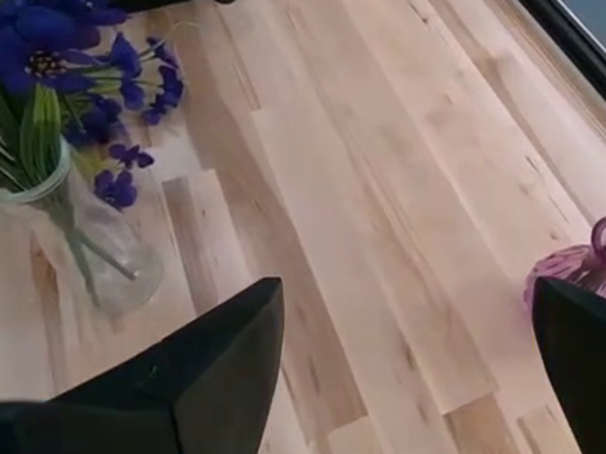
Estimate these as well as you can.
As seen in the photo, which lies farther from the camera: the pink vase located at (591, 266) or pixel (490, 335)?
Pixel (490, 335).
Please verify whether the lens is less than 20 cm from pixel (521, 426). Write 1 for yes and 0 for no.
0
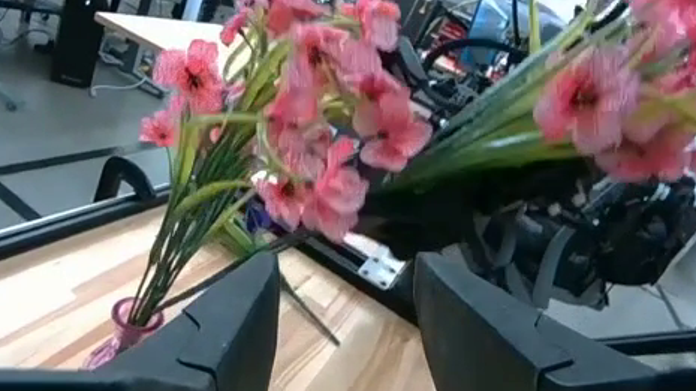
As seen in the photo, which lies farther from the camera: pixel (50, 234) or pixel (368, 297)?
Pixel (368, 297).
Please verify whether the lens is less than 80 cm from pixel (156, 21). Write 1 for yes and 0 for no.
0
